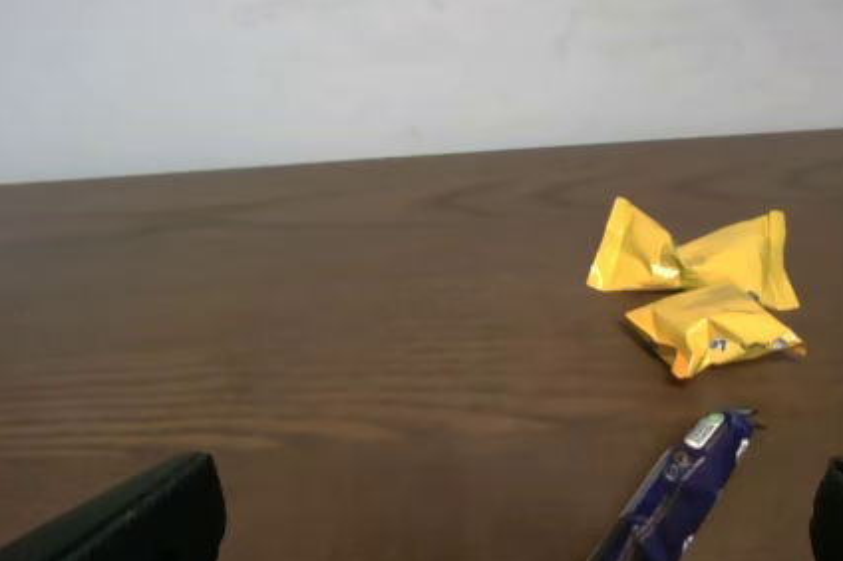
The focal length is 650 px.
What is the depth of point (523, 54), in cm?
56.8
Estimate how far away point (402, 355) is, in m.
0.365
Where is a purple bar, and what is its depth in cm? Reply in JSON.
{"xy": [667, 520], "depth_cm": 23.1}
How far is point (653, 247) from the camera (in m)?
0.406
